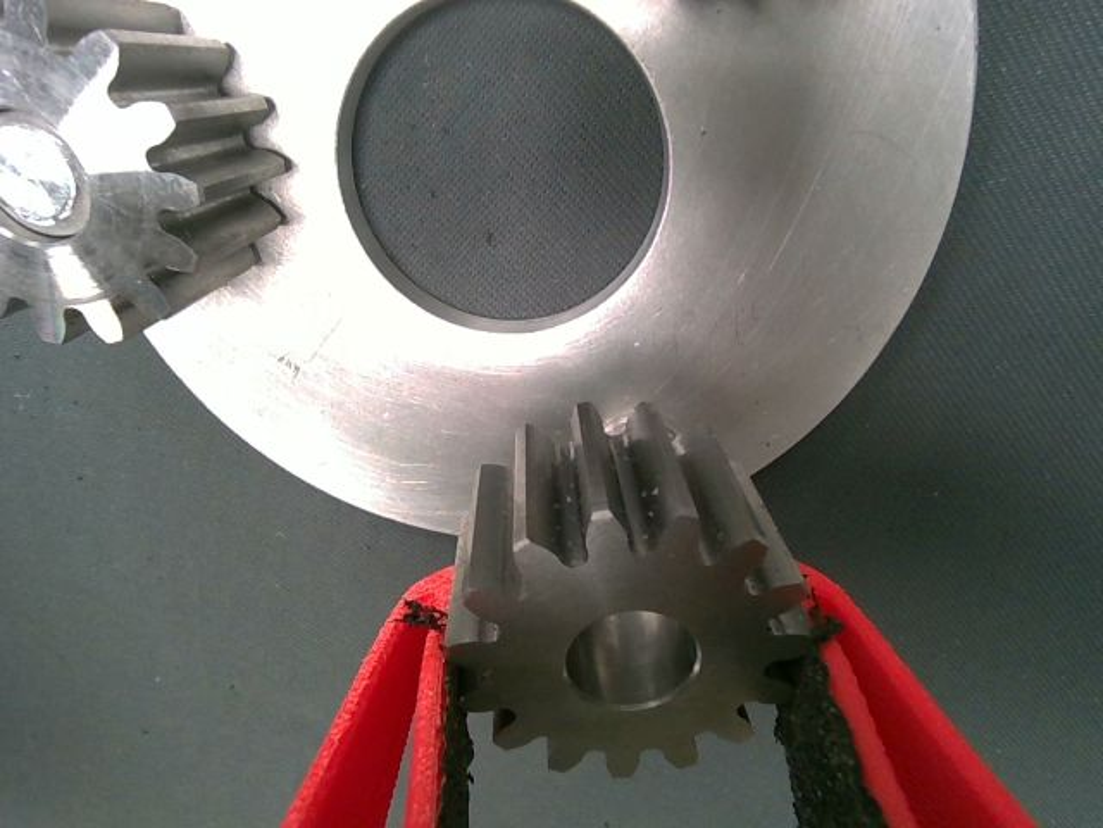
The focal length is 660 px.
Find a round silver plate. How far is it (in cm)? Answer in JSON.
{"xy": [817, 116], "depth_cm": 9.8}
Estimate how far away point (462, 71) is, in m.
0.10
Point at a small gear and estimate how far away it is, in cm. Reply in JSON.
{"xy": [629, 595], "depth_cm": 7.1}
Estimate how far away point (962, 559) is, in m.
0.14
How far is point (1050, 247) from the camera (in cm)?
11.2
